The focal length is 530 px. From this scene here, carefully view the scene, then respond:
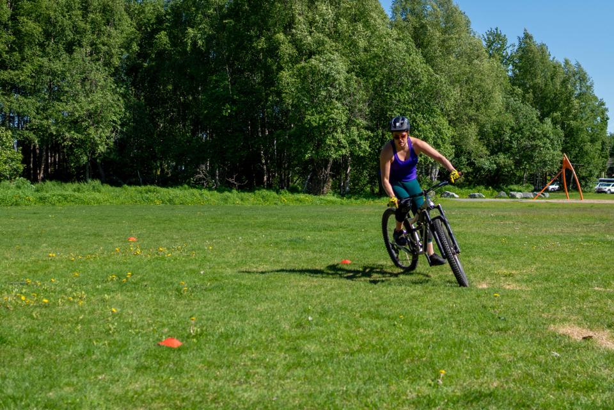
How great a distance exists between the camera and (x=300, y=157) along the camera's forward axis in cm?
4491

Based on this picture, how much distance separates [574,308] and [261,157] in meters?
47.8

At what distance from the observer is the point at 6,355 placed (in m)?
4.91

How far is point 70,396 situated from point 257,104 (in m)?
48.6

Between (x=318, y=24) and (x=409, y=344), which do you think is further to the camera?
(x=318, y=24)

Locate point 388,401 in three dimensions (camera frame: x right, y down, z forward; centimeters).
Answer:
(60, 145, 393)

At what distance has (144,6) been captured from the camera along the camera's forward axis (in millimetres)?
59438

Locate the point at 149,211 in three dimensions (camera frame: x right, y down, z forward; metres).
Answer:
(-8.26, 0.35, 27.98)

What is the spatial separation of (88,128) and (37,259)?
4131 centimetres

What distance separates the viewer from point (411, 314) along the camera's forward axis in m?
6.44

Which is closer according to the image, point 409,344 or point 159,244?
point 409,344

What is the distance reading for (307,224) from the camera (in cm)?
1992

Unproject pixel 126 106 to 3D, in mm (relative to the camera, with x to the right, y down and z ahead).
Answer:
(-18162, -9933, 53688)

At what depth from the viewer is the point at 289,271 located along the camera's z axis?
9703 mm

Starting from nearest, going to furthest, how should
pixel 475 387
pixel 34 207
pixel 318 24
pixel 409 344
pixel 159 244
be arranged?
1. pixel 475 387
2. pixel 409 344
3. pixel 159 244
4. pixel 34 207
5. pixel 318 24

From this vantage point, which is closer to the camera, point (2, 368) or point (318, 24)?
point (2, 368)

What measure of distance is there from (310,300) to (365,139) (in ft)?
137

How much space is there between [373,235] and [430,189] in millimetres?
7449

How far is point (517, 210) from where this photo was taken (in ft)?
104

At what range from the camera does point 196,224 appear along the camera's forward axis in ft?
65.6

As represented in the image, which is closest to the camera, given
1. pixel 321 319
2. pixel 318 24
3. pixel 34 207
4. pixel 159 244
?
pixel 321 319

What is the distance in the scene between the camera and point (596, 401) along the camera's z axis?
3945 millimetres

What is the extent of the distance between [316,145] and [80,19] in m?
27.2
